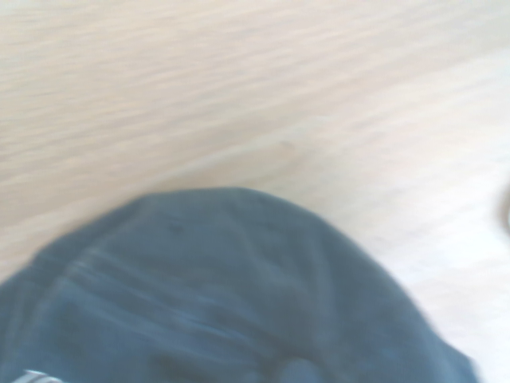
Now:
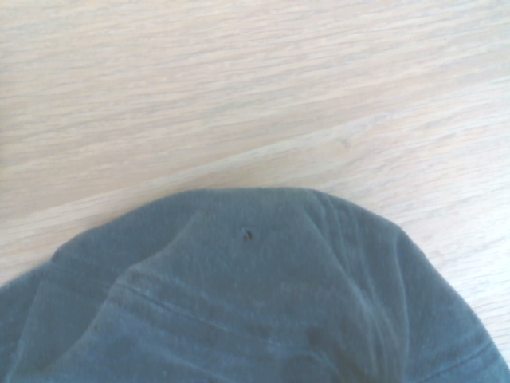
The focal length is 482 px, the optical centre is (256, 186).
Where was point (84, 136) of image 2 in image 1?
[58, 152]
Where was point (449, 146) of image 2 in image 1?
[376, 141]
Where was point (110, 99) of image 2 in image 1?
[78, 119]
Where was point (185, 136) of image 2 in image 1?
[145, 146]
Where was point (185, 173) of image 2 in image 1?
[147, 179]
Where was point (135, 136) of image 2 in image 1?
[102, 150]
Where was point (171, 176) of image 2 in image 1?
[136, 182]
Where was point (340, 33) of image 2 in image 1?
[276, 49]
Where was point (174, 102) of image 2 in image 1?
[134, 118]
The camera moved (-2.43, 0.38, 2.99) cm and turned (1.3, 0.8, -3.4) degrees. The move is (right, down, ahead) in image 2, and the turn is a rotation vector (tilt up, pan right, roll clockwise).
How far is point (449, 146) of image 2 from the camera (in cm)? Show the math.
Same point in image 1: (376, 141)
Lens distortion: small
With the camera's turn undone = (376, 141) rotated by (-1.3, -0.8, 3.4) degrees = (371, 159)
Parallax in x = 371 − 449 = -78 px
Pixels from centre = 371 − 256 = 115 px
Depth = (focal length × move right − pixels from centre × move ahead) / parallax = (482 × (-2.43) − 115 × 2.99) / (-78) = (-1171.26 − 343.85) / (-78) = -1515.11 / (-78) = 19.4 cm
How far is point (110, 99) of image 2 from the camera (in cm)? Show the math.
Same point in image 1: (78, 119)
Lens distortion: small
With the camera's turn undone = (78, 119) rotated by (-1.3, -0.8, 3.4) degrees = (75, 119)
Parallax in x = 75 − 110 = -35 px
Pixels from centre = 75 − 256 = -181 px
Depth = (focal length × move right − pixels from centre × move ahead) / parallax = (482 × (-2.43) − (-181) × 2.99) / (-35) = (-1171.26 − (-541.19)) / (-35) = -630.07 / (-35) = 18.0 cm
